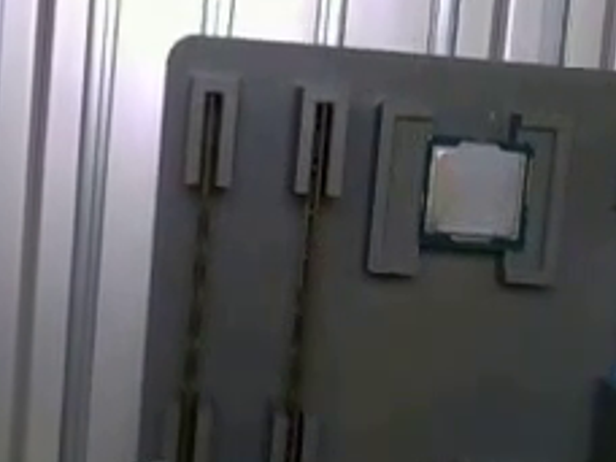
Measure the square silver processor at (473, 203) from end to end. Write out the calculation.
Real span ≈ 3.5 cm
Edge pixels: (470, 246), (479, 141)
Span in pixels = √((479 − 470)² + (246 − 141)²) = 105 px
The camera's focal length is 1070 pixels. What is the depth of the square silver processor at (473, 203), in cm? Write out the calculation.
Distance from the camera = focal length × real span ÷ span in pixels = 1070 × 3.5 ÷ 105 = 35.7 cm
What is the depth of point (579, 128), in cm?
36.5
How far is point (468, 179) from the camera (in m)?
0.354
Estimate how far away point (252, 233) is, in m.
0.363
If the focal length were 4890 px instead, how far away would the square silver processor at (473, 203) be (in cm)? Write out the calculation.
Distance from the camera = focal length × real span ÷ span in pixels = 4890 × 3.5 ÷ 105 = 163.0 cm
